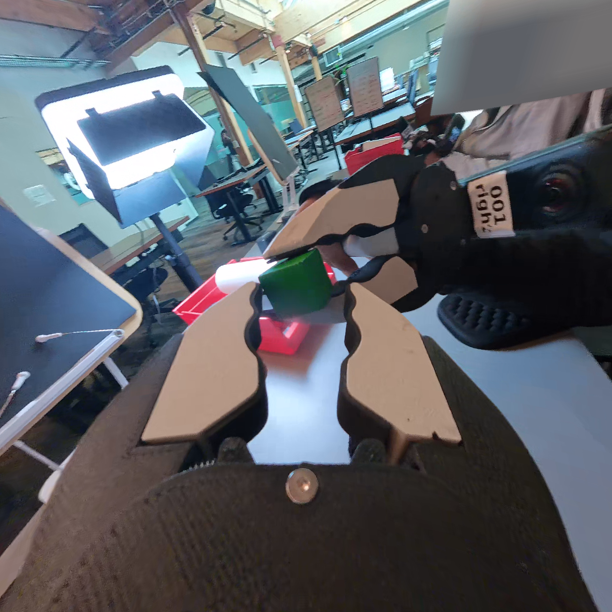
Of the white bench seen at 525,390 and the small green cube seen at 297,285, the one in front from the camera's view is the small green cube.
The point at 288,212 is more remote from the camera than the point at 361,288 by 109.3 cm.
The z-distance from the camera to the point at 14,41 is 347.3 cm.
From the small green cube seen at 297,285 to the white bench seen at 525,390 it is 33.4 cm.
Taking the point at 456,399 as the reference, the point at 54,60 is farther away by 364.2 cm.
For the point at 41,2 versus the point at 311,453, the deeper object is the point at 41,2.
